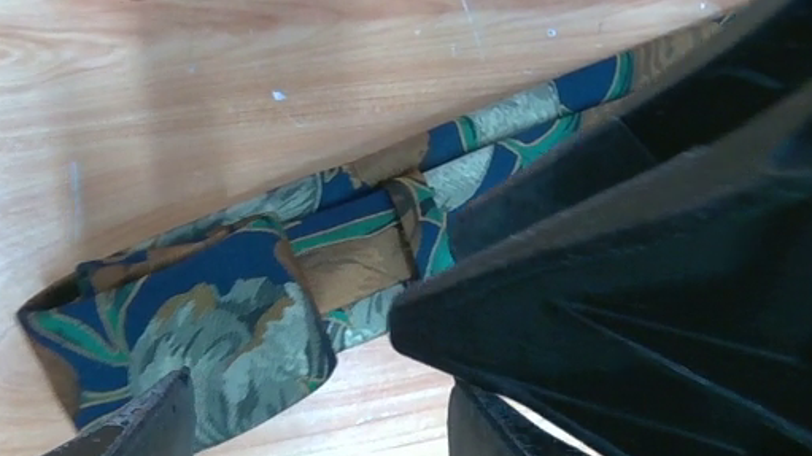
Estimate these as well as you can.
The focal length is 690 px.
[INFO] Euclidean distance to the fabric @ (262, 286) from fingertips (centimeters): 4.1
